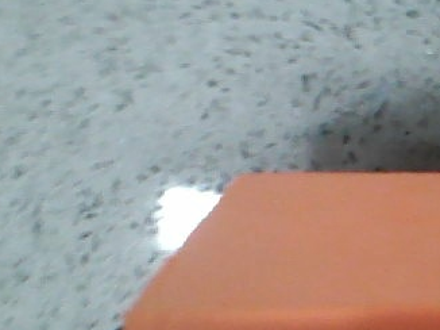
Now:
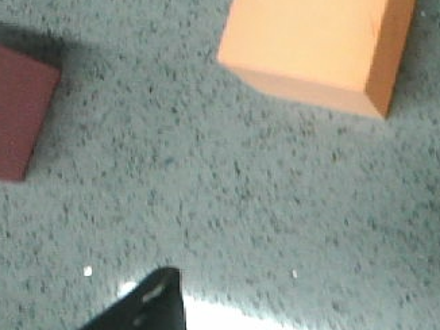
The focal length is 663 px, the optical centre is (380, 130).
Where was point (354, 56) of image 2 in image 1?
out of view
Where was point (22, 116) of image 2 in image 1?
out of view
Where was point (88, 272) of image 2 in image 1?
out of view
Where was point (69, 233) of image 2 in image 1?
out of view
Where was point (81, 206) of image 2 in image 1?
out of view
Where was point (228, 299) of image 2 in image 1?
out of view
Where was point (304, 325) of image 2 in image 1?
out of view
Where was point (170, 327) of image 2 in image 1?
on the gripper
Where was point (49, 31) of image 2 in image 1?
out of view
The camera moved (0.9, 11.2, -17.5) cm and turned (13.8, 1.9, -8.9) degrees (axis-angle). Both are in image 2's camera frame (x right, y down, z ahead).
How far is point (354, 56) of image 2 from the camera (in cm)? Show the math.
Same point in image 1: out of view, so can't triangulate
Depth ≈ 25.4 cm
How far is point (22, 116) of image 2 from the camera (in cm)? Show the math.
Same point in image 1: out of view, so can't triangulate
Depth ≈ 31.2 cm
